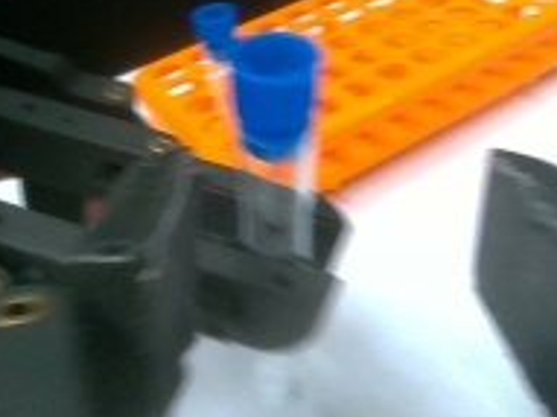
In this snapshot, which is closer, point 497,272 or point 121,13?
point 497,272

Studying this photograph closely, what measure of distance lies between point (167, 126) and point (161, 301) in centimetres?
26.0

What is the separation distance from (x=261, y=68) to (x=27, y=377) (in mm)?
74

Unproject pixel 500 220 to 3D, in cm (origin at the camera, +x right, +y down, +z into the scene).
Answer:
(3.3, 0.2, 9.5)

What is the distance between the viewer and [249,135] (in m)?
0.118

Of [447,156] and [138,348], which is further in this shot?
[447,156]

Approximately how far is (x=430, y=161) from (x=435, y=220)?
0.043 metres

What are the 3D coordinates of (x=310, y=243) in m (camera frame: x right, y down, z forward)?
(0.007, 0.007, 0.139)

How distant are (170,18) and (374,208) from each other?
2.659ft

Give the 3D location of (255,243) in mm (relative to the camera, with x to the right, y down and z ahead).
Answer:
(-5, 7, 134)

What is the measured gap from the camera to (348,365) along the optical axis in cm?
25.7

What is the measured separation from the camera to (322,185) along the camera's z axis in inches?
12.29

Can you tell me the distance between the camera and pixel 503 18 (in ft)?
1.124

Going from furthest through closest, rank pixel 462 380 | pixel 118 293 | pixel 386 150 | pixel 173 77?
pixel 173 77, pixel 386 150, pixel 462 380, pixel 118 293

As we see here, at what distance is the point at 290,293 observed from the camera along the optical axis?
130 millimetres

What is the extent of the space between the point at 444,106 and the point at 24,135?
24.1cm

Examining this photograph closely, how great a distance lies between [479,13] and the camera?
351 mm

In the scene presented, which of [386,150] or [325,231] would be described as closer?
[325,231]

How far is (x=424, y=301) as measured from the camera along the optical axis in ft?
0.898

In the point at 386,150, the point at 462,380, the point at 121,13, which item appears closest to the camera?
the point at 462,380

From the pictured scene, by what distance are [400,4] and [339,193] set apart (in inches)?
5.08

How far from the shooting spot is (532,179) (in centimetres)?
9.0

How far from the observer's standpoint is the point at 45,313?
0.222 feet
